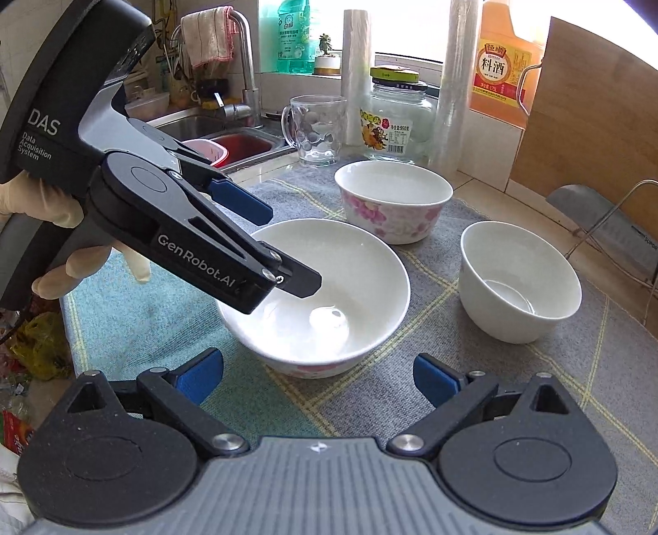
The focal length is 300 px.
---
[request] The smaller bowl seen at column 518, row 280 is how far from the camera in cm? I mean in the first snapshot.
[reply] 22.7 cm.
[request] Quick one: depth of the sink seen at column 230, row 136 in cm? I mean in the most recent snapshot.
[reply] 57.3 cm.
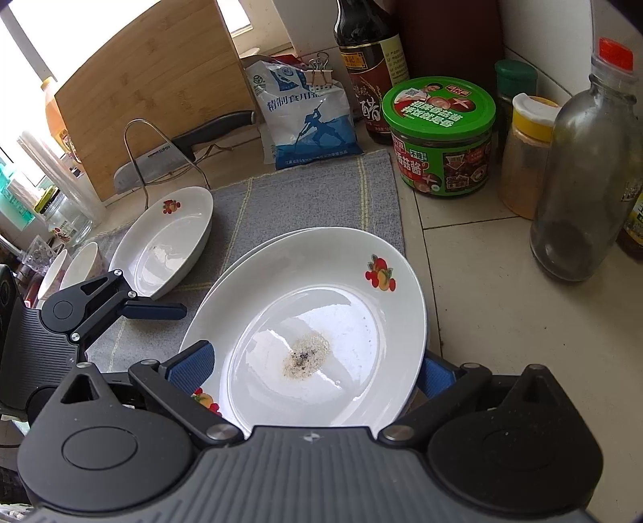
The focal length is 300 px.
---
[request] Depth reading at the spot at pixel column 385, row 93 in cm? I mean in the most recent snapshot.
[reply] 26.1 cm.
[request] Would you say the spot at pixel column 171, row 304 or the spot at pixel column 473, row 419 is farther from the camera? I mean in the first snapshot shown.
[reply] The spot at pixel column 171, row 304.
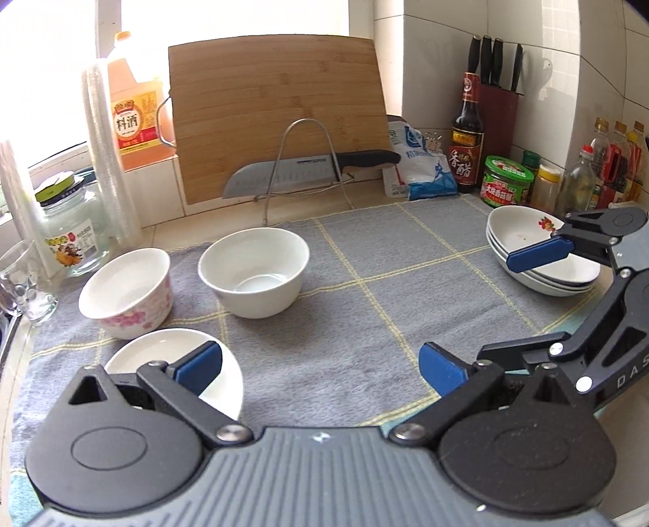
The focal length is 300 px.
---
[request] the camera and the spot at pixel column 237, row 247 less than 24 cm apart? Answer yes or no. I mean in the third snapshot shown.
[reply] No.
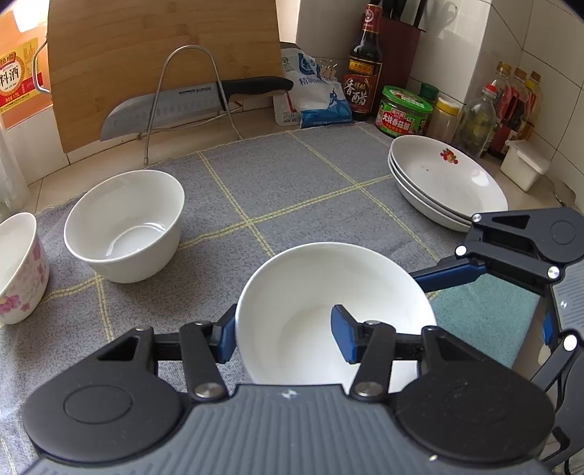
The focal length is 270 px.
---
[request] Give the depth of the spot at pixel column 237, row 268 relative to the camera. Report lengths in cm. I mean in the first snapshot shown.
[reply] 11.6 cm.
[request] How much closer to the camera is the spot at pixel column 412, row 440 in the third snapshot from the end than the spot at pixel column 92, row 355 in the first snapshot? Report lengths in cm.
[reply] 13.2 cm.
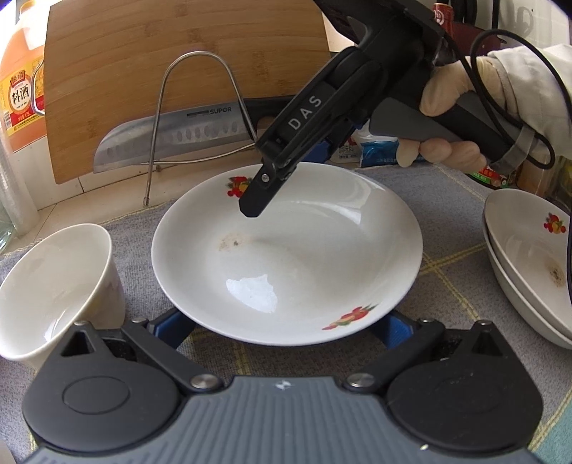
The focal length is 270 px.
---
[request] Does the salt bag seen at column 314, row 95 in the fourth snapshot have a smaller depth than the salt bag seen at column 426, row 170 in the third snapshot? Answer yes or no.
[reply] Yes.
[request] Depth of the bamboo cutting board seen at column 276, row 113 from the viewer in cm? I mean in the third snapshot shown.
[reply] 40.0 cm.
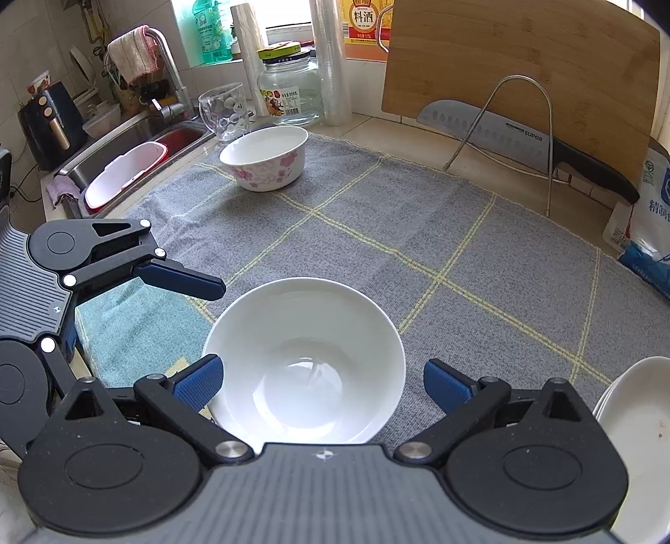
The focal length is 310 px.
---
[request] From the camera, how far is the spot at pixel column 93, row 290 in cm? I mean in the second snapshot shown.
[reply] 20.1 cm.
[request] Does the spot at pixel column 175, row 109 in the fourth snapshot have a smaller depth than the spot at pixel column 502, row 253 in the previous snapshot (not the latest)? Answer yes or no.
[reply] No.
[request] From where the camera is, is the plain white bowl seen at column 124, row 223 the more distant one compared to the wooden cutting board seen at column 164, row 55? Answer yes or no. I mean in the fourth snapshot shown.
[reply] No.
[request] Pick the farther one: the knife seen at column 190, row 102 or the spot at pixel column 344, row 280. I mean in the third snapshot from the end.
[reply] The knife seen at column 190, row 102.
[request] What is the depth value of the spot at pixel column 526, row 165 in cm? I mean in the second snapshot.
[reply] 17.5 cm.
